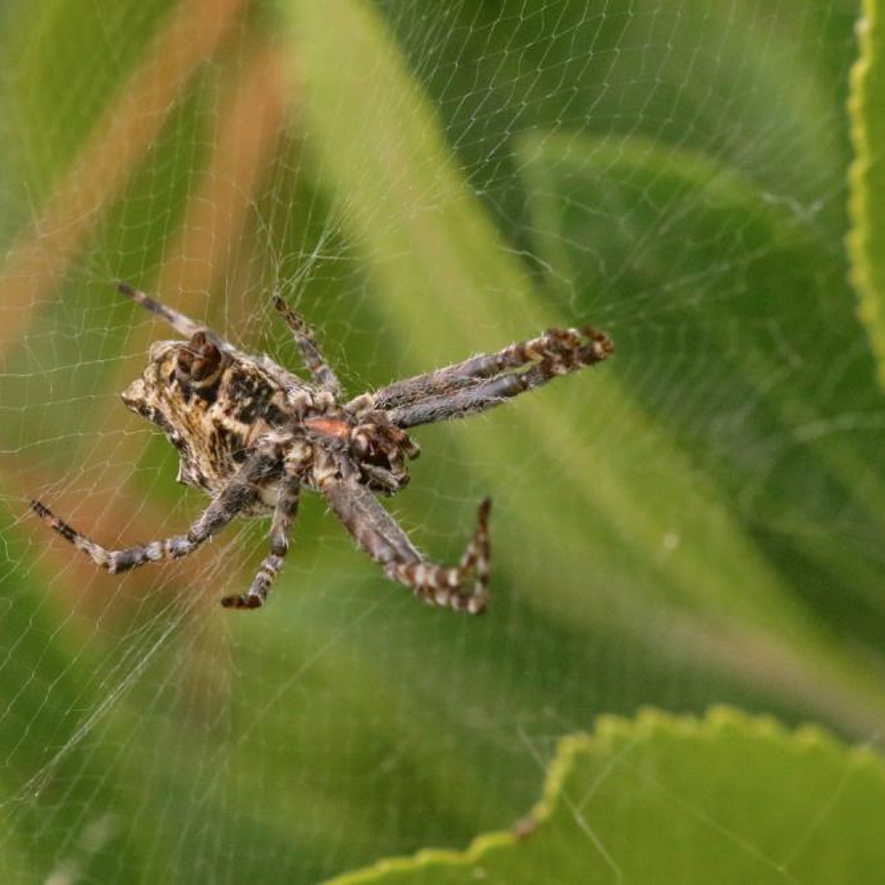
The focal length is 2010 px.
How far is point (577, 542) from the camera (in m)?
0.09
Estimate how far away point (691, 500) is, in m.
0.09
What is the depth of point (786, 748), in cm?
6.5
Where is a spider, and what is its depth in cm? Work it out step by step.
Pixel: (315, 443)
Endpoints: (32, 502), (610, 351)
Apparent size = sqrt((610 - 32)**2 + (502 - 351)**2) = 597 px
Real size ~ 2.9 cm
Distance from the camera = focal length * real size / apparent size = 2010 * 2.9 / 597 = 9.8 cm
